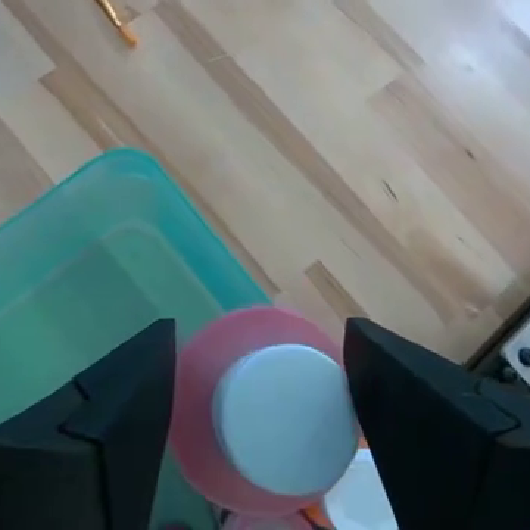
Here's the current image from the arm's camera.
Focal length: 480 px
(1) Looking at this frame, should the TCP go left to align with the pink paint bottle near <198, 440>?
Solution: Yes.
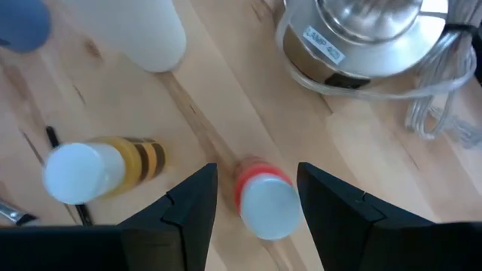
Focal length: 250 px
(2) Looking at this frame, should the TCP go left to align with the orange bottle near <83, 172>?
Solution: Yes.
